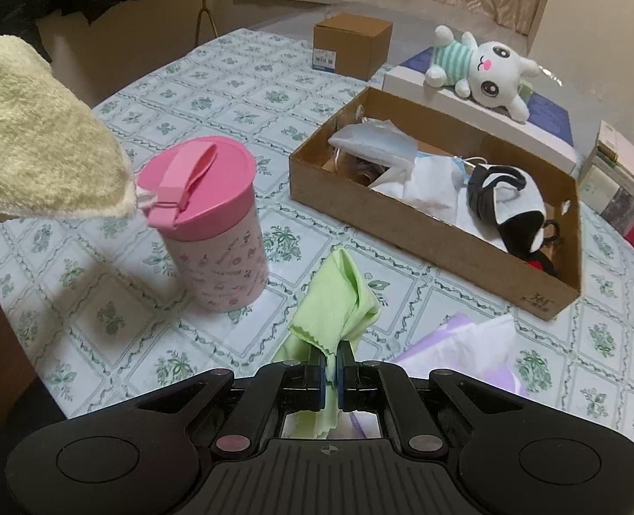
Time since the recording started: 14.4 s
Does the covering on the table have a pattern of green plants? Yes, it does
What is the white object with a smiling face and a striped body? A plush toy
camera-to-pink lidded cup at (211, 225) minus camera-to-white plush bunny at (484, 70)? approximately -19.4 centimeters
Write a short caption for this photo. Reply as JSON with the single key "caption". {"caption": "A robot gripper holds a light green cloth over a table with a pink cup and an open cardboard box"}
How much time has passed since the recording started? 14.4 s
